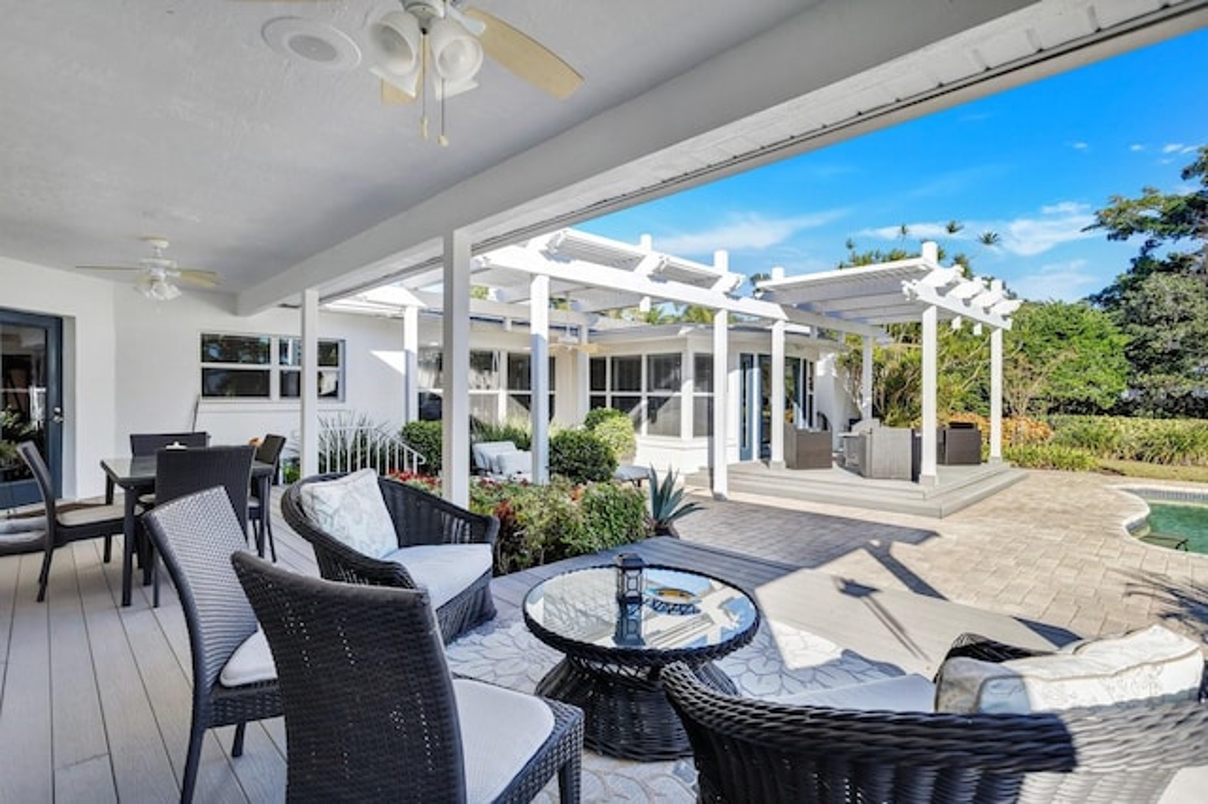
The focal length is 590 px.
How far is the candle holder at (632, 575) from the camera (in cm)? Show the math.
Endpoints: (630, 553), (630, 602)
Real size ≈ 21.0 cm
Size in pixels = 602 - 553 = 49 px
Depth = focal length * real size / size in pixels = 590 * 21.0 / 49 = 252.9 cm
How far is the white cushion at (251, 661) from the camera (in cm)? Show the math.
Endpoints: (218, 680), (276, 669)
Real size ≈ 18.7 cm
Size in pixels = sqrt((276 - 218)^2 + (680 - 669)^2) = 59 px
Depth = focal length * real size / size in pixels = 590 * 18.7 / 59 = 187.0 cm
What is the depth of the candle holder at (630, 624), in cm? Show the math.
Endpoints: (628, 596), (628, 647)
Real size ≈ 20.5 cm
Size in pixels = 647 - 596 = 51 px
Depth = focal length * real size / size in pixels = 590 * 20.5 / 51 = 237.2 cm
